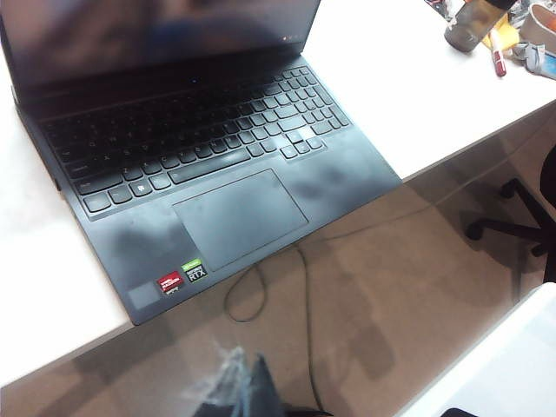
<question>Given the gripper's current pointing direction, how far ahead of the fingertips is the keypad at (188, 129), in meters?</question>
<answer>I'd say 0.35 m.</answer>
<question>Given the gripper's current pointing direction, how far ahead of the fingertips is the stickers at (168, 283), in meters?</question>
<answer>I'd say 0.20 m.</answer>
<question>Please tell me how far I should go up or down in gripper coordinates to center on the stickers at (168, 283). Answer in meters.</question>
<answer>Move 0.14 m down.</answer>
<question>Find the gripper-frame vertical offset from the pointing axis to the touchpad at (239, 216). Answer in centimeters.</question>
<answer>Move the gripper 12 cm down.</answer>
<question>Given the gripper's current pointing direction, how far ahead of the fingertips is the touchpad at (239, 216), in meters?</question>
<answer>I'd say 0.27 m.</answer>
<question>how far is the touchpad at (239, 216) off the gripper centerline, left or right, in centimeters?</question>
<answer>Best guess: 4 cm to the left.</answer>
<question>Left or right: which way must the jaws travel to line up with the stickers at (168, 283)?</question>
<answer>It's left for the stickers at (168, 283).</answer>
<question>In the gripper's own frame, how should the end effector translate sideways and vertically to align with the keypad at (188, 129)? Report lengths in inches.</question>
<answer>It's 4 in to the left and 2 in down.</answer>
